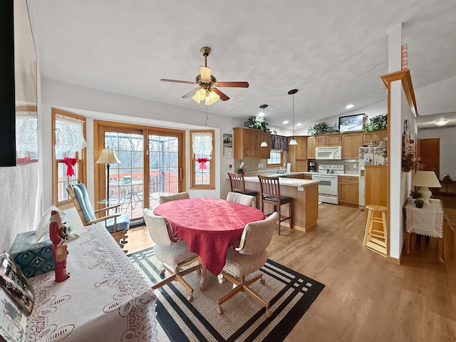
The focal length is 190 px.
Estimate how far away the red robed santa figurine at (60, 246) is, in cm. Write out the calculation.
Opposite edges: (54, 210), (63, 281)
Physical size ~ 32.7 cm
Size in pixels = sqrt((63 - 54)**2 + (281 - 210)**2) = 72 px
Distance = focal length * physical size / size in pixels = 190 * 32.7 / 72 = 86.3 cm
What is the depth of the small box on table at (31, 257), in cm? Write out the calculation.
Opposite edges: (31, 230), (31, 277)
Physical size ~ 21.7 cm
Size in pixels = 277 - 230 = 47 px
Distance = focal length * physical size / size in pixels = 190 * 21.7 / 47 = 87.7 cm
